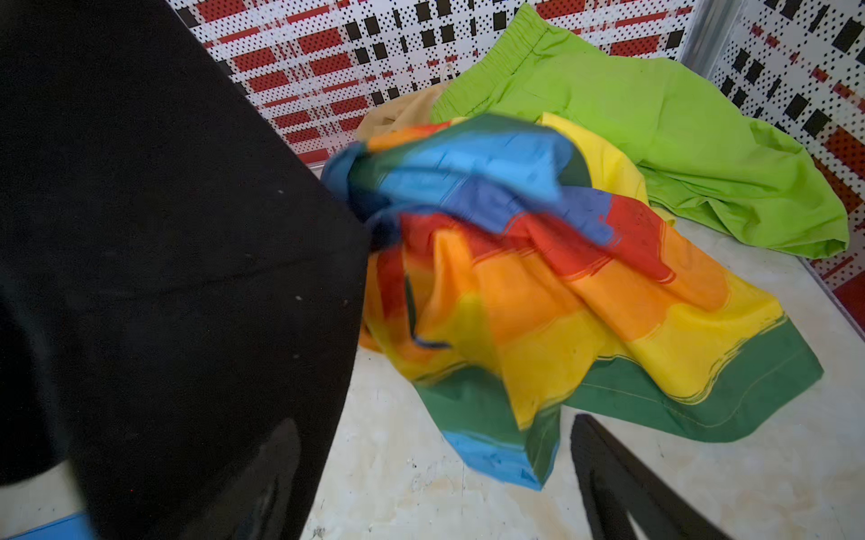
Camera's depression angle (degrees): 55°
